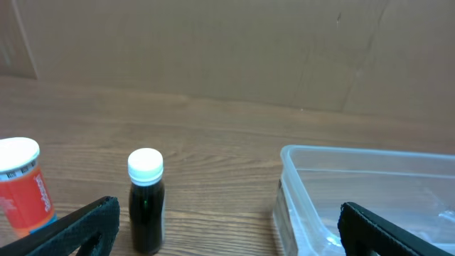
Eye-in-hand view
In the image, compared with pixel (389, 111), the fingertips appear lower.
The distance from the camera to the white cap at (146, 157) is 8.0 inches.
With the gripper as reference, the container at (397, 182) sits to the right.
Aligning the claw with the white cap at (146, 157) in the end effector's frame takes 2.9 inches left and 1.6 inches down.
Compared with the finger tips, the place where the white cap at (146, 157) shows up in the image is higher.
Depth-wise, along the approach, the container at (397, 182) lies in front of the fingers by 7.5 inches.
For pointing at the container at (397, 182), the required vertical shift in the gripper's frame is down.
